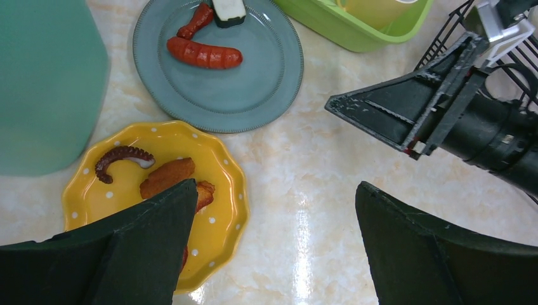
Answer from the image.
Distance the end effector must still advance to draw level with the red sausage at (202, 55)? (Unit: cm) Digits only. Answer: 22.7
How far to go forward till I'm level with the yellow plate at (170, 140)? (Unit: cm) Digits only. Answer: 14.3
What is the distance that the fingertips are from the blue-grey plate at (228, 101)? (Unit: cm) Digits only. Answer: 23.6
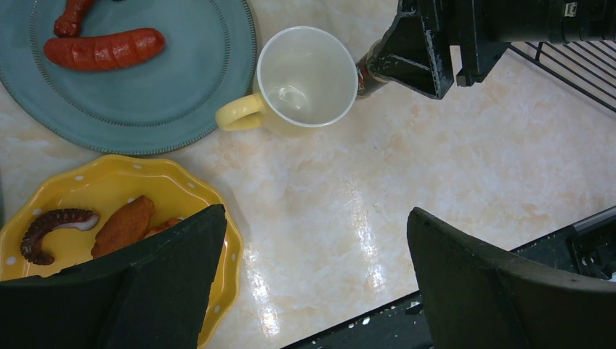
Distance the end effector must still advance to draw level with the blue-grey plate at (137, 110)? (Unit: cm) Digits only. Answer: 15.2
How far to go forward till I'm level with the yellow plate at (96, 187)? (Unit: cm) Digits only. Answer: 9.0
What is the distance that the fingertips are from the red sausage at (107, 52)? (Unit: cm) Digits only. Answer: 24.7
